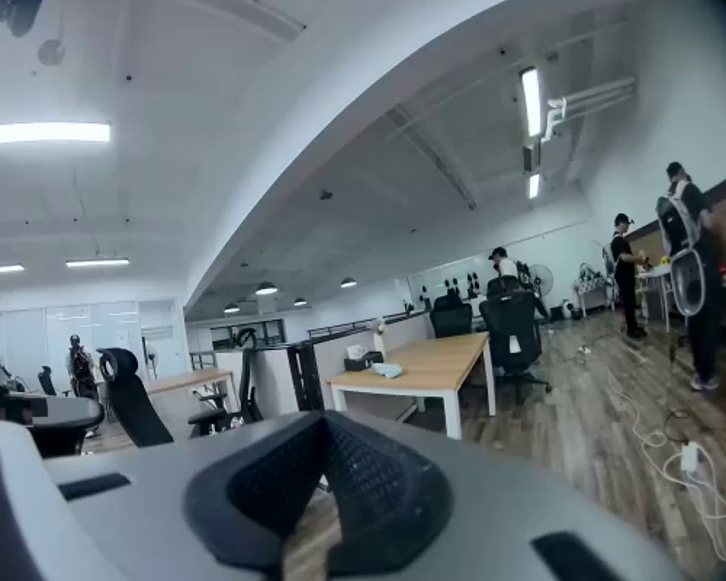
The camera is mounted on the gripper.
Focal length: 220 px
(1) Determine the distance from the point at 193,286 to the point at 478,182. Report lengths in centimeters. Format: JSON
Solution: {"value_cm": 634.8}
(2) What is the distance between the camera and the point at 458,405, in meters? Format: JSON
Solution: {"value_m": 0.876}
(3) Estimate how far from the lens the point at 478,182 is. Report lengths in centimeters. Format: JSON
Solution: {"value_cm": 447.3}
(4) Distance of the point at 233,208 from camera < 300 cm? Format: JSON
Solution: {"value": true}
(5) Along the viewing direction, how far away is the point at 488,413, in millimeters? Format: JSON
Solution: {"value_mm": 1746}
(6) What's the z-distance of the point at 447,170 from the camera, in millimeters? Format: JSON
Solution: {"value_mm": 3844}
